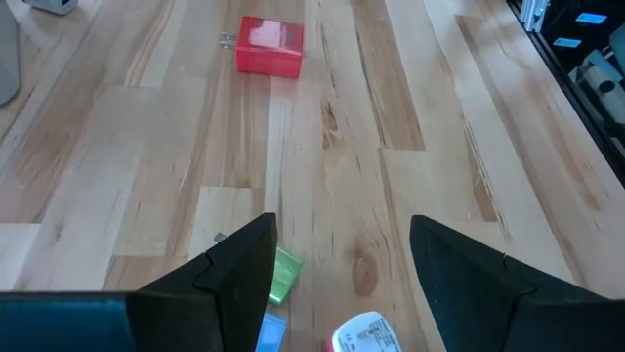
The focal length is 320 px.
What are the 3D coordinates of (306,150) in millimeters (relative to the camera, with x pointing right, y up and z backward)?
(-6, 22, -247)

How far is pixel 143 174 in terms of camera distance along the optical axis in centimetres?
21.5

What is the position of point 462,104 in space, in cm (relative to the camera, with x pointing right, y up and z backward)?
(14.3, 7.2, -30.5)

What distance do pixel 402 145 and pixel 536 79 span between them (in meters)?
0.20

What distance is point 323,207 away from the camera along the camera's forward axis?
0.22 metres

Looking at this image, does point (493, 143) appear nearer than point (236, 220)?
No

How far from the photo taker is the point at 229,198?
0.707ft

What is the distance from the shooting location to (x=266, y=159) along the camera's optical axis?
9.33 inches

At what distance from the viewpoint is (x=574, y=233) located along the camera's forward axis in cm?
24.6

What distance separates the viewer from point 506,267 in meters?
0.07

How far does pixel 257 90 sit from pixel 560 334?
0.26 m

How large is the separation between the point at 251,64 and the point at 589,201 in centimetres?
31.1

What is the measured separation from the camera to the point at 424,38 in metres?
0.35

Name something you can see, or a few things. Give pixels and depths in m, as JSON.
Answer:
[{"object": "white roll", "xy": [366, 335], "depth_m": 0.152}]

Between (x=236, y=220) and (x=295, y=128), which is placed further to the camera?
(x=295, y=128)

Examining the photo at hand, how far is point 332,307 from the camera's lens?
0.19 m

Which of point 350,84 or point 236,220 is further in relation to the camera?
point 350,84

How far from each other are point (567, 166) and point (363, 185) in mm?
197
